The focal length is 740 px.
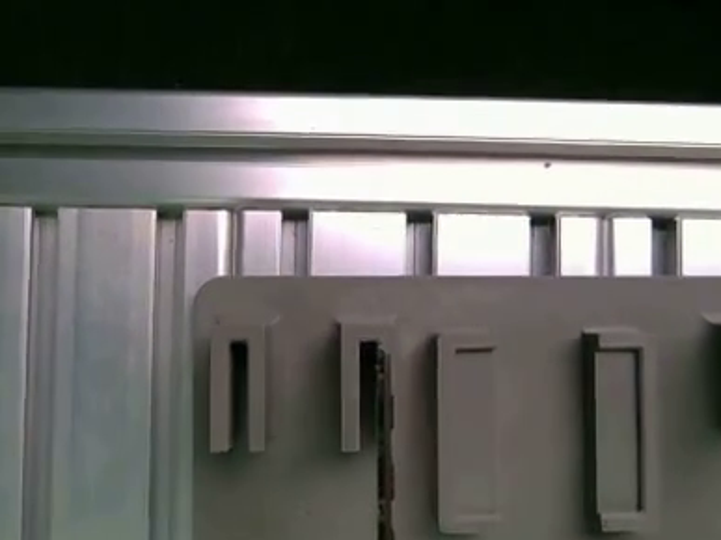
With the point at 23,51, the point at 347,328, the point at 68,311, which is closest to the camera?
the point at 347,328

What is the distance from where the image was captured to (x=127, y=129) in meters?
0.230

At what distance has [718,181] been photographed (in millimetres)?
243

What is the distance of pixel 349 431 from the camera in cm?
20.2

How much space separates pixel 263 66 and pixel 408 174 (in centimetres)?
81.6

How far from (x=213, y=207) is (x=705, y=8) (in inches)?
40.84

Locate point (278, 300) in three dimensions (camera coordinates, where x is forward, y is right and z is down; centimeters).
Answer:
(22.5, -2.5, 0.9)

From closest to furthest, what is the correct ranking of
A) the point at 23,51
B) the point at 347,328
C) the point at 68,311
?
the point at 347,328, the point at 68,311, the point at 23,51

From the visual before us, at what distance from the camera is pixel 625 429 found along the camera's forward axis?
0.220m

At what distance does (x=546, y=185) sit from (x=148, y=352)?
0.449 ft

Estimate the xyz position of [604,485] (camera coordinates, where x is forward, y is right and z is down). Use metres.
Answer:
(0.218, 0.072, 0.064)

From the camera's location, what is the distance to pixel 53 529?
223mm

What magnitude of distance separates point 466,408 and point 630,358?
0.169 ft

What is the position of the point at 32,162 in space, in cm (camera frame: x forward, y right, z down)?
(22.9, -10.3, -3.4)

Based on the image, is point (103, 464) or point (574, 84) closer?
point (103, 464)

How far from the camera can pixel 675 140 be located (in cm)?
24.2

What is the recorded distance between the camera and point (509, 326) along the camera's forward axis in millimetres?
228

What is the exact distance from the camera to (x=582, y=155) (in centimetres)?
24.4

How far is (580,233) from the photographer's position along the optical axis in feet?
0.784

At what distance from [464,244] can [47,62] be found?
913 millimetres

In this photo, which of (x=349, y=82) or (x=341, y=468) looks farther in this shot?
(x=349, y=82)

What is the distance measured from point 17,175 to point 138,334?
0.063 m

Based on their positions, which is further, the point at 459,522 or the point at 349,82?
the point at 349,82
